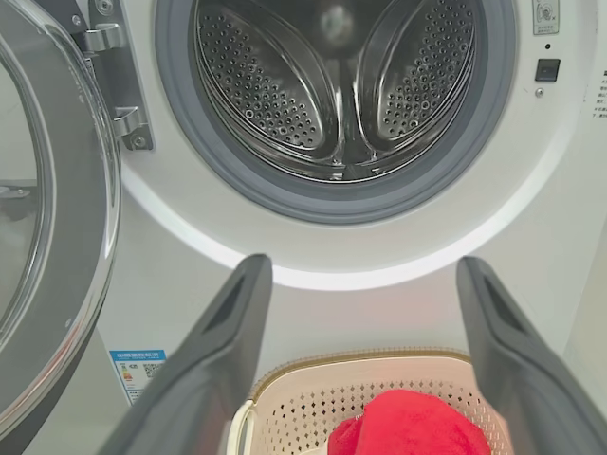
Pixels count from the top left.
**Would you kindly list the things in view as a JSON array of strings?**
["washing machine", "open round door", "metal drum", "door hinge", "blue and white label", "basket", "red fabric", "gripper fingers"]

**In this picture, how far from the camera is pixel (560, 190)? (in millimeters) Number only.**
441

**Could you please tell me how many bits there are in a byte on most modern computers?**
Eight bits

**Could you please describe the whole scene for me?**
A white front-loading washing machine stands with its round door swung open to the left, showing an empty metal drum with small holes. Below it is a cream-coloured perforated basket holding a bright red piece of fabric. Two dark, blurry gripper fingers reach in from the lower part of the picture.

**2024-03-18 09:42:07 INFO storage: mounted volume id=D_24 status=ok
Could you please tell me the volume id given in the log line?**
The volume id is D_24.

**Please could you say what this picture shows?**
It shows an open, empty front-loading washing machine with a basket holding red fabric in front of it, seen between two gripper fingers.

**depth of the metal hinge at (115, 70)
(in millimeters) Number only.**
425

